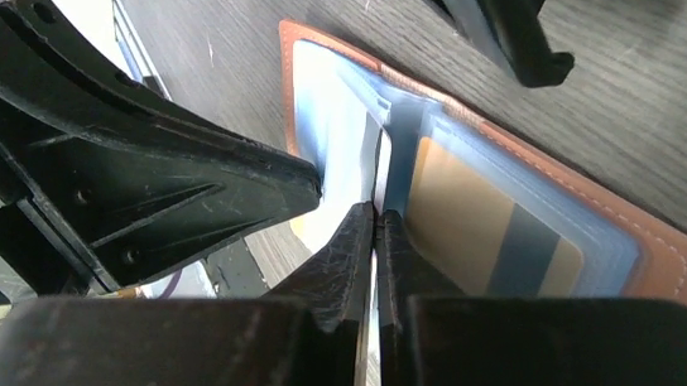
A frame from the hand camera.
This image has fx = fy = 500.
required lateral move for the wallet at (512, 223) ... right
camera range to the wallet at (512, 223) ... 119 mm
